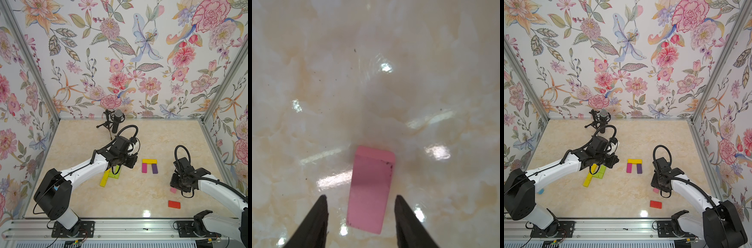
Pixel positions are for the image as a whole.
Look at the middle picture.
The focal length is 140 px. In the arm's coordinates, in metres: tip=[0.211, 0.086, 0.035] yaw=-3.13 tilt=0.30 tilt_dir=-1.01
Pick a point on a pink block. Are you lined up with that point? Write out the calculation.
Pink block: at (371, 190)
Spot straight below the gripper: (367, 194)
Offset right in the picture ≈ 0.002 m
Offset up in the picture ≈ 0.004 m
Picture right, in the arm's axes = (cos(yaw), sin(yaw)) = (cos(-3.13), sin(-3.13)) = (-1.000, -0.012)
Picture up, in the arm's axes = (-sin(yaw), cos(yaw)) = (0.012, -1.000)
Move = offset right · picture right + offset up · picture up = 0.002 · (-1.000, -0.012) + 0.004 · (0.012, -1.000) = (-0.002, -0.004) m
Goal = tip + move = (0.211, 0.086) + (-0.002, -0.004) = (0.209, 0.082) m
Distance to move = √((-0.002)² + (-0.004)²) = 0.004 m
Lined up (within 0.02 m)? 0.004 < 0.02, so yes
